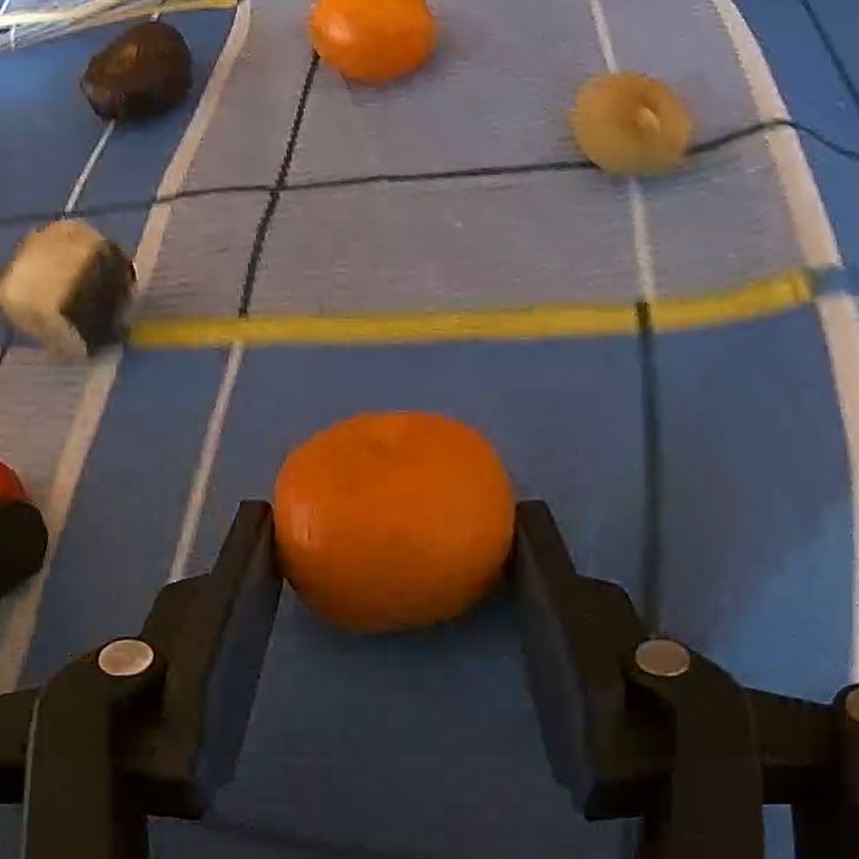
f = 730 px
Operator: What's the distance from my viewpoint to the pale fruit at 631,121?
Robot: 15.3 centimetres or so.
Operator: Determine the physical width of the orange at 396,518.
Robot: Around 3.6 centimetres, I'd say.
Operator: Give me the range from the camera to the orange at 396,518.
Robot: 10.0 centimetres from the camera.
